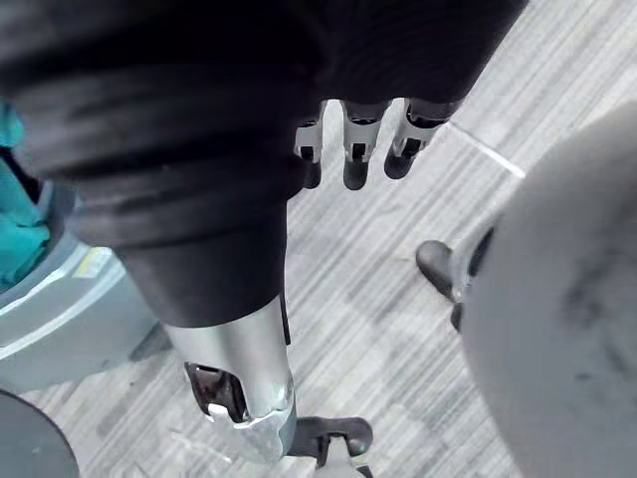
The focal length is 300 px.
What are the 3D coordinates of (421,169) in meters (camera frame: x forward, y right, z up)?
(0.576, 0.211, 0.154)

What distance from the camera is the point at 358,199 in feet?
1.943

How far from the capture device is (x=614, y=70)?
527 mm

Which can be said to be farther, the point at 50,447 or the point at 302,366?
the point at 302,366

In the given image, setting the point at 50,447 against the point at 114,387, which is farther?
the point at 114,387

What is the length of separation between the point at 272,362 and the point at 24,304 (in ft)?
1.472

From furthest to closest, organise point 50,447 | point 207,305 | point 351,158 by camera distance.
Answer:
point 50,447
point 351,158
point 207,305

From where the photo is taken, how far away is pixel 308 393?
564 mm

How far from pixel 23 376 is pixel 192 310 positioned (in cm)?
53.0

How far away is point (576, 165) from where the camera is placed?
0.640 ft

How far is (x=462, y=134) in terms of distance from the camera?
569mm

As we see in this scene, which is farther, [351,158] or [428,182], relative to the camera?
[428,182]

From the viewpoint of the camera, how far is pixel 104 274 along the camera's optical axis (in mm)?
398

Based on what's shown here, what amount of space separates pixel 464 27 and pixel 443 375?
0.577 metres

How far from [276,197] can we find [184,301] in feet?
0.084

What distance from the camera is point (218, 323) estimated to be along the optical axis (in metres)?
0.061

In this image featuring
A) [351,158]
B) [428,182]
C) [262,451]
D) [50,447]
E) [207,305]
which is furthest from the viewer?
[428,182]

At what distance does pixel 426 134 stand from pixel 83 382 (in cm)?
83.4

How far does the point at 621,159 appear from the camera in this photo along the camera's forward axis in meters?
0.160

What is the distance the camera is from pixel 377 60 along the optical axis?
0.060 meters

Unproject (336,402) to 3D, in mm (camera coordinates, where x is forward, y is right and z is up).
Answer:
(553, 48, -279)

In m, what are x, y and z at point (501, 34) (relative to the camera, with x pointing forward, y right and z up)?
(0.062, 0.039, 0.045)

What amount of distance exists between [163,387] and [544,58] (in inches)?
38.65
